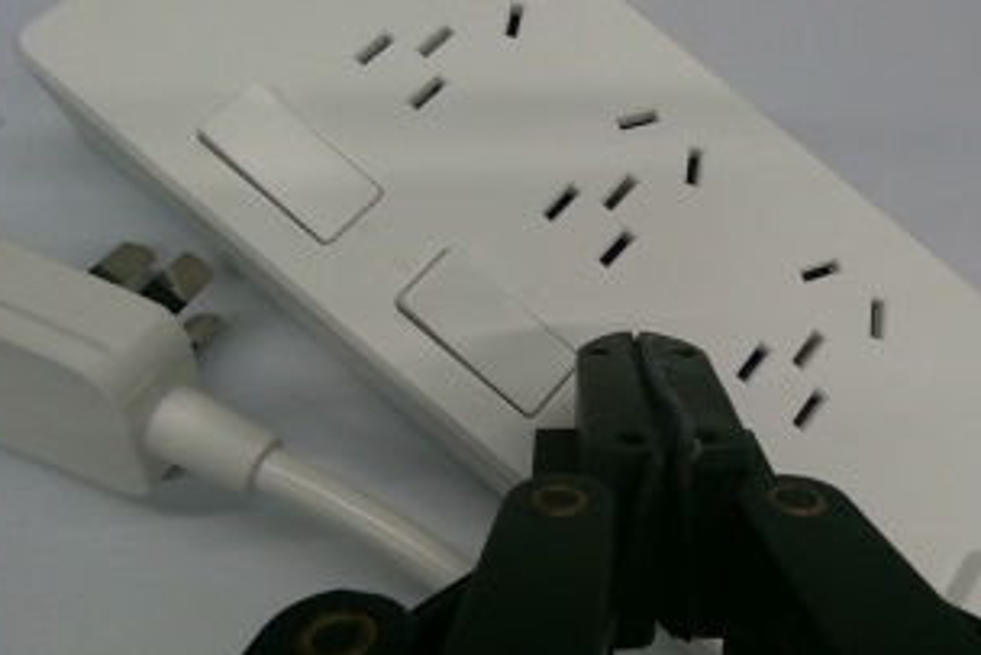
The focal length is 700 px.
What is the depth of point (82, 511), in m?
0.120
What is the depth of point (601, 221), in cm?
12.3
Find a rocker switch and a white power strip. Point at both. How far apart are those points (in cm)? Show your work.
Rocker switch: at (485, 330), depth ≈ 11.4 cm
White power strip: at (598, 208), depth ≈ 12.3 cm
Difference across the image ≈ 2.9 cm
Depth difference = 12.3 − 11.4 = 0.9 cm
Distance = √(difference across the image² + depth difference²) = √(2.9² + 0.9²) = 3.0 cm
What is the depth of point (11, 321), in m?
0.092
